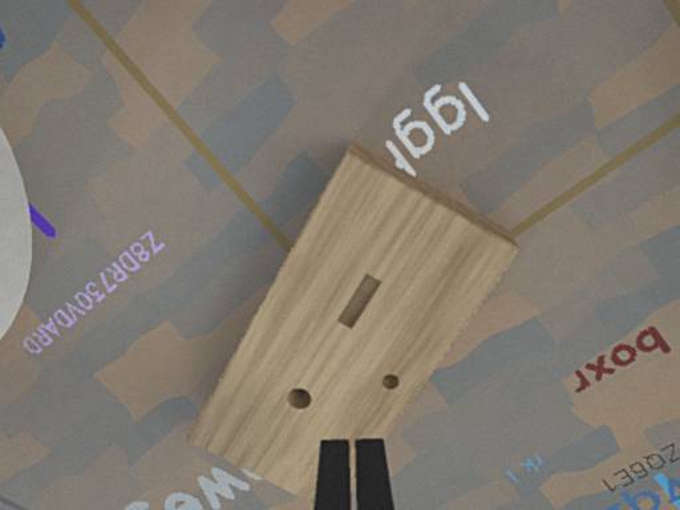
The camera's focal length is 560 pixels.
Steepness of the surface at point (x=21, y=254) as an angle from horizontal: 81°
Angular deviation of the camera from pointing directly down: 20°
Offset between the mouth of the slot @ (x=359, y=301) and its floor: 0.4 cm
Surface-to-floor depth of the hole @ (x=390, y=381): 0.4 cm
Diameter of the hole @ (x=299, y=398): 0.6 cm
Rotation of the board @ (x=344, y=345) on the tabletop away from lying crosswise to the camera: 61°
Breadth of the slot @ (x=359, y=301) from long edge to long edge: 0.4 cm
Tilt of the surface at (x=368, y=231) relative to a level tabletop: 0°
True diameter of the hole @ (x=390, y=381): 0.4 cm
